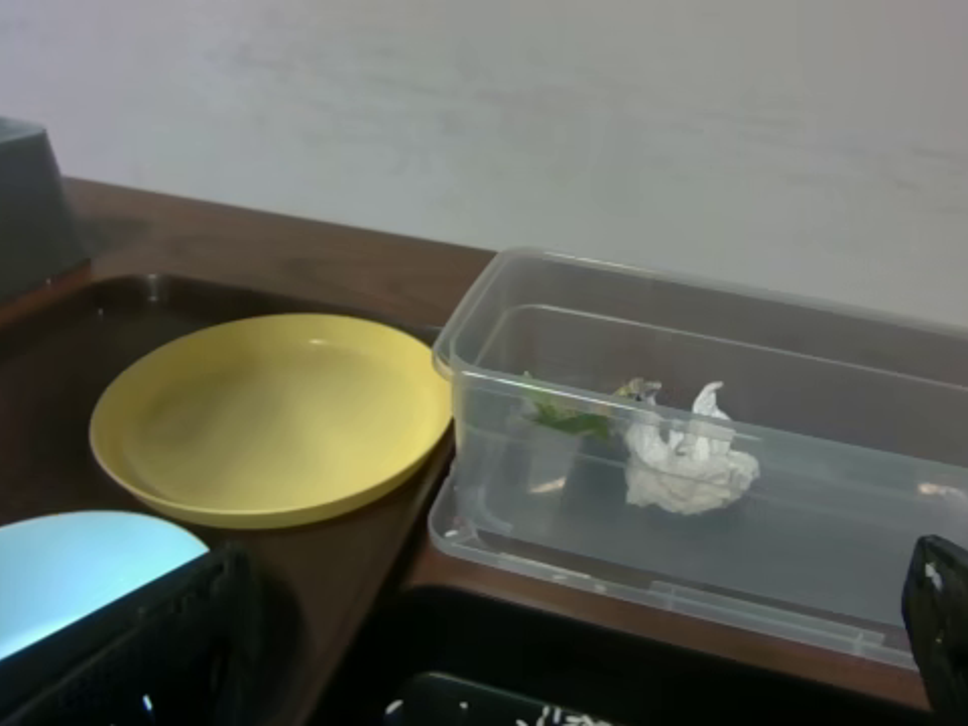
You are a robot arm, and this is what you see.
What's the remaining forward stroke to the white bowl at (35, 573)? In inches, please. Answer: 4.2
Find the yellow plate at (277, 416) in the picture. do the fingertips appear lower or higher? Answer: lower
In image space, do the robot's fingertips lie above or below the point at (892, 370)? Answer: below
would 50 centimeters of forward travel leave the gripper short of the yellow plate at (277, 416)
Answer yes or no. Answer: no
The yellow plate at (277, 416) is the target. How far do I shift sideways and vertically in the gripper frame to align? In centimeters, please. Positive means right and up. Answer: -16.9, -11.3
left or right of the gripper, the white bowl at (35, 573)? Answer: left
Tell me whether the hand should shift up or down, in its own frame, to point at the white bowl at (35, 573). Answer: down
